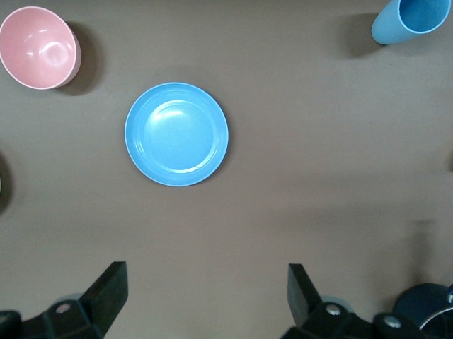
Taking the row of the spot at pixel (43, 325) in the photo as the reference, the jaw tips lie above it.
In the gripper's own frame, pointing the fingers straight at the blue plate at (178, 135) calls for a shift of 8 cm to the left and 9 cm up.
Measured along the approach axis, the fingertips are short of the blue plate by 39 cm.
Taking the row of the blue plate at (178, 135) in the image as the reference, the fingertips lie below it.
